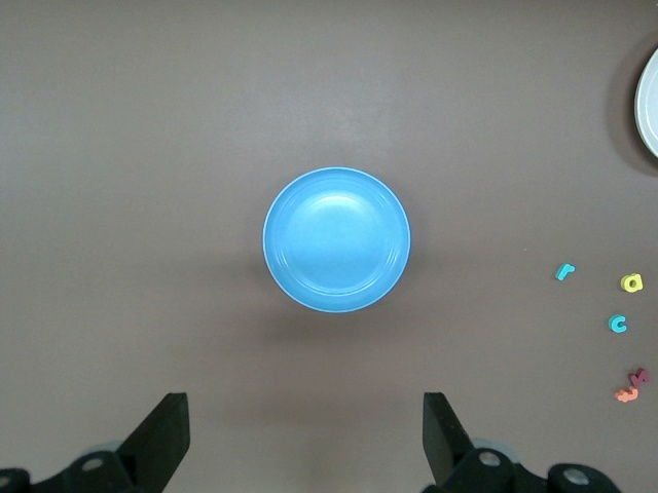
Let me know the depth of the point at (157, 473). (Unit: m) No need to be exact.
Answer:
About 0.12 m.
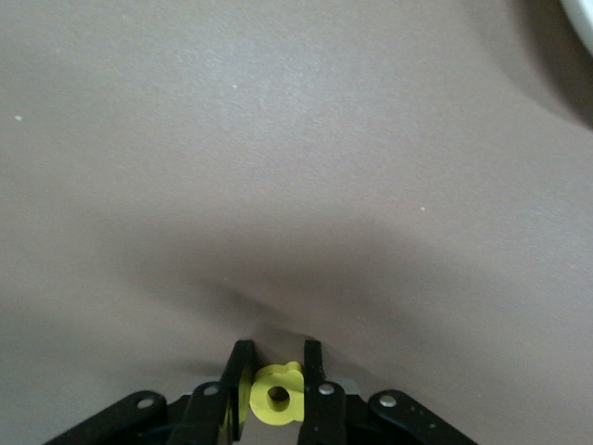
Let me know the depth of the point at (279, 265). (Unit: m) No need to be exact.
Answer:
About 0.15 m.
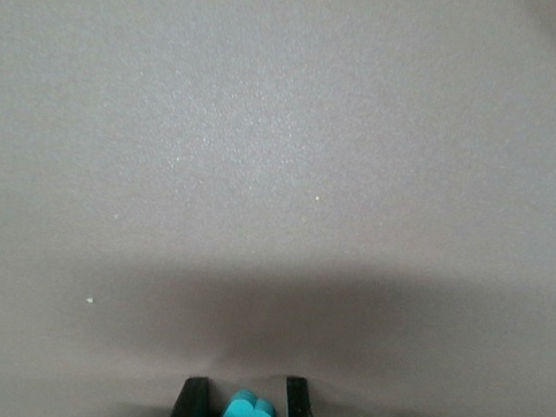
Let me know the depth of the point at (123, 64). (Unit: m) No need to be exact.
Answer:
About 0.15 m.
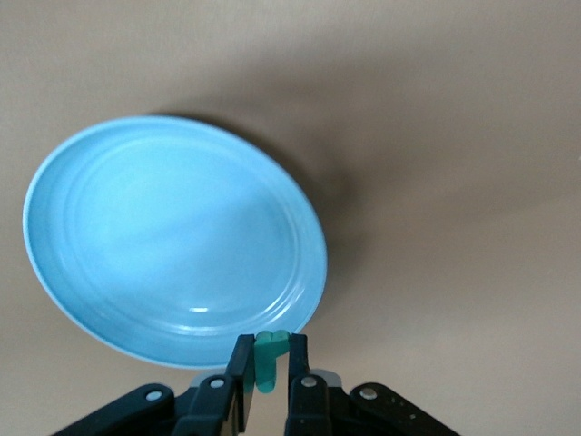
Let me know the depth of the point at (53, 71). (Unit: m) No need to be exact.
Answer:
About 0.20 m.
